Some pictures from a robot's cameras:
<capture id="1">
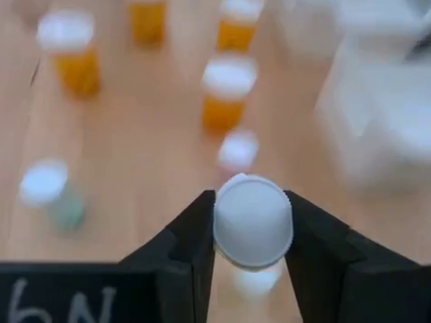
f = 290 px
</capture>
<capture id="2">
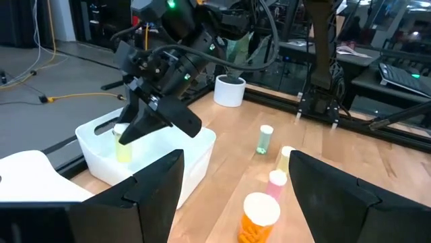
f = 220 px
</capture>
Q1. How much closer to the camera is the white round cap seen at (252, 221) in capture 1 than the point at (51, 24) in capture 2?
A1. 347cm

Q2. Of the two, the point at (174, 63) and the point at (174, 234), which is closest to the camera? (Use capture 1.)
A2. The point at (174, 234)

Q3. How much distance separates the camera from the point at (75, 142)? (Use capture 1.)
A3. 28cm

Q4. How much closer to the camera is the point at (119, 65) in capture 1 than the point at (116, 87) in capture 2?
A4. 251cm

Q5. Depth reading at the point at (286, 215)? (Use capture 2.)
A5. 34cm

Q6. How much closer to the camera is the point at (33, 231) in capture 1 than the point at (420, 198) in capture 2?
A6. 19cm

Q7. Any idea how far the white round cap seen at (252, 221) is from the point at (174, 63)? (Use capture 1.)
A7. 33cm

